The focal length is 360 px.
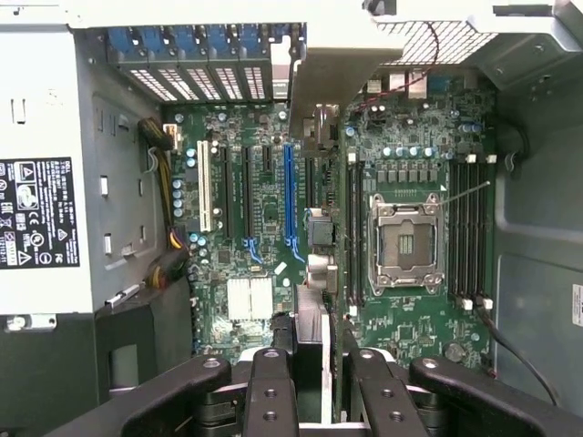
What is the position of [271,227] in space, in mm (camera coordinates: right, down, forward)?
(-19, 4, 356)

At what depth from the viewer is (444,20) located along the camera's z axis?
7.91 inches

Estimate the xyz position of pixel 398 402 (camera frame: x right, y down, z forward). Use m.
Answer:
(0.024, 0.040, 0.080)

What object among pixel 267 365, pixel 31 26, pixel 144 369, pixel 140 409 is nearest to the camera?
pixel 140 409

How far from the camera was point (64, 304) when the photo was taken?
0.212 m

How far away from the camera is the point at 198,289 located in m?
0.359

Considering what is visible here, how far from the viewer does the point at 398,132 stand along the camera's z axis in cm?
35.3

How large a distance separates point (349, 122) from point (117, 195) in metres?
0.220

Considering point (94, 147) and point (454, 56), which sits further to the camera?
point (454, 56)

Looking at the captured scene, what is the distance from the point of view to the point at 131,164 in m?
0.278

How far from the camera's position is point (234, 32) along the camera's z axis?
22.9cm

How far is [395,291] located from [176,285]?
0.214m

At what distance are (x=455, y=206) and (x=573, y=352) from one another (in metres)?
0.153

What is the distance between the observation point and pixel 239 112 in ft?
1.143

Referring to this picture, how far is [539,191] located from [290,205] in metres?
0.219

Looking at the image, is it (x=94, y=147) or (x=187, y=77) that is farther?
(x=187, y=77)

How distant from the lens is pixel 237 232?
0.356 meters

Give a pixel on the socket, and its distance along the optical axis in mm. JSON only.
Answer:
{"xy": [405, 245], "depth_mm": 359}
